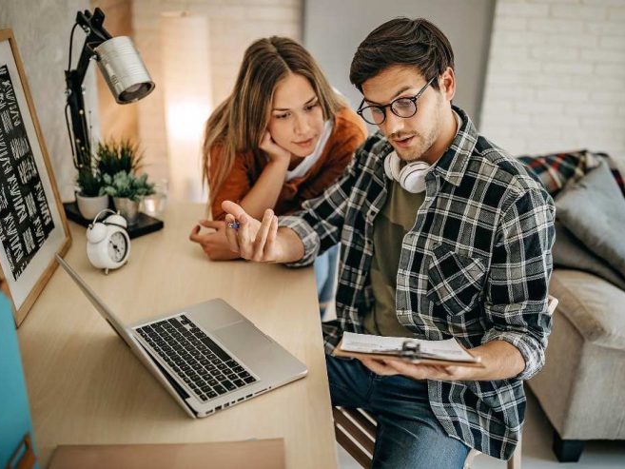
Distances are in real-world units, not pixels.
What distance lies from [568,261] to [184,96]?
195cm

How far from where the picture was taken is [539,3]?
3.36 meters

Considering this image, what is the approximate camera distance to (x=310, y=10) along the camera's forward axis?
3350 millimetres

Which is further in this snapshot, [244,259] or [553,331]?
[553,331]

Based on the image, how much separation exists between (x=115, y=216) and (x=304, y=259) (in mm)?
469

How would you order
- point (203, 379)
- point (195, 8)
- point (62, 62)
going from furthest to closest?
point (195, 8)
point (62, 62)
point (203, 379)

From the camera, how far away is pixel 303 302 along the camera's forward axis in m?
1.36

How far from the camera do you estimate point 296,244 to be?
1491 millimetres

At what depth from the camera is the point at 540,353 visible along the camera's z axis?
47.4 inches

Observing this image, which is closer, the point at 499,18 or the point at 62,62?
the point at 62,62

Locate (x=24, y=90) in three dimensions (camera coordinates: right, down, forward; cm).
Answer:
(-64, -32, 143)

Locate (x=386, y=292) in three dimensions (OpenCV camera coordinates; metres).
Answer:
(0.17, 0.14, 1.48)

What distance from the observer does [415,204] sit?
143 centimetres

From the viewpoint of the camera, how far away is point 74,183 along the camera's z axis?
1.71 meters

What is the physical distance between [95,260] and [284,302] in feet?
1.44

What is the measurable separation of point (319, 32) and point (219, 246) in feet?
7.15

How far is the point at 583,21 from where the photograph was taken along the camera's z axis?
11.1 ft

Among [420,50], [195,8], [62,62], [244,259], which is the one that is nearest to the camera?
[420,50]

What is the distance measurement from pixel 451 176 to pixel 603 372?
103cm

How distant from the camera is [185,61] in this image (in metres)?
3.06

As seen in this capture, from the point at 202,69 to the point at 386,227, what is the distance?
6.27 ft

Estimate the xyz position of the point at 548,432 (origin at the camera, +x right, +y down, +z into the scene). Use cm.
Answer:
(80, 67, 215)

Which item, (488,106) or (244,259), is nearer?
(244,259)
